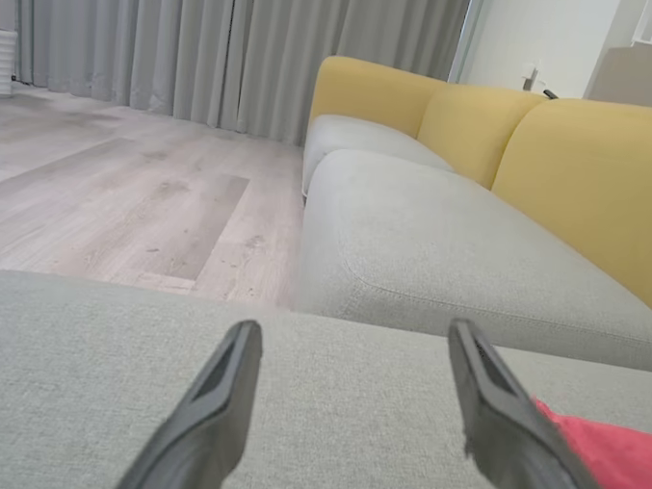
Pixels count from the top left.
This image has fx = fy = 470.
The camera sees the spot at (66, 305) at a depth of 0.348 meters.
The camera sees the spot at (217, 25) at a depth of 3.379 meters.
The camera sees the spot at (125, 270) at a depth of 1.199 meters.
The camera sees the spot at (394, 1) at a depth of 3.360 meters.
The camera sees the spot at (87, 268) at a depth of 1.167 meters.
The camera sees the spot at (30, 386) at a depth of 0.251 meters.
